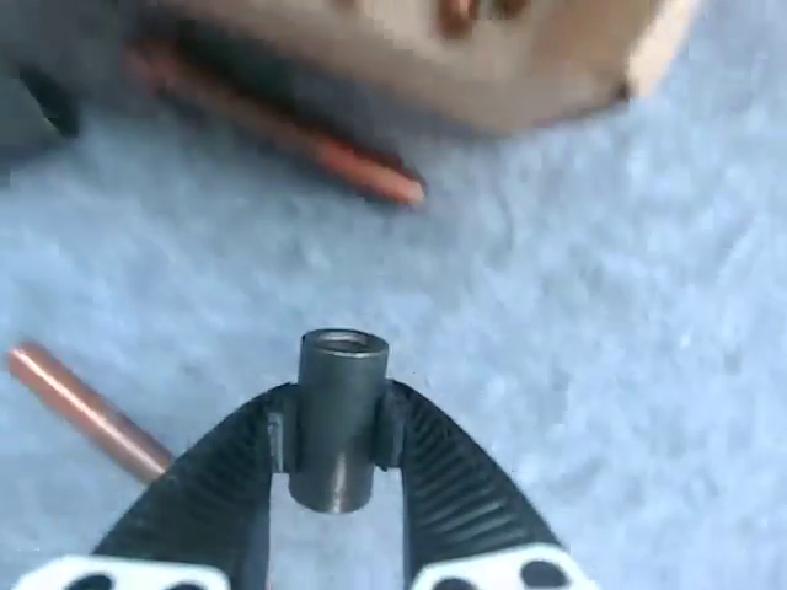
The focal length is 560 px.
### If I want to set a napkin beside the copper bolt at <96, 418> on the side facing the dark cylinder at <342, 361>, which side of the copper bolt at <96, 418> is that in the image, left or right?
right

### From the camera's angle, does the copper bolt at <96, 418> head right if it's pushed at the dark cylinder at <342, 361>?
yes

